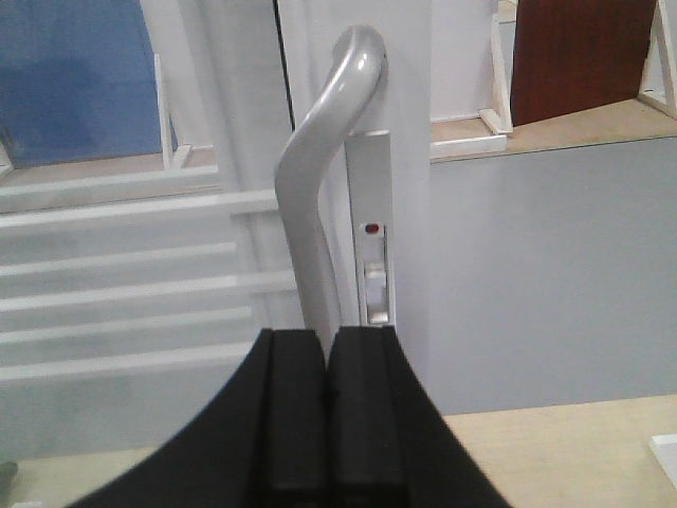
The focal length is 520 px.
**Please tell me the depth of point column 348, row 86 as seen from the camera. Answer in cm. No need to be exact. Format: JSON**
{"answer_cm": 25}

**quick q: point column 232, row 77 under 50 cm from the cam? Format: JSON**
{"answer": true}

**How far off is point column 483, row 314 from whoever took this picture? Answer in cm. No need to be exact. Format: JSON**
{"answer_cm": 160}

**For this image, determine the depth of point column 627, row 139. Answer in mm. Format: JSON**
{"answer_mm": 2467}

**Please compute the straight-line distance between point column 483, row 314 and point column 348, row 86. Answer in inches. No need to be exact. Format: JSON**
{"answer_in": 58}

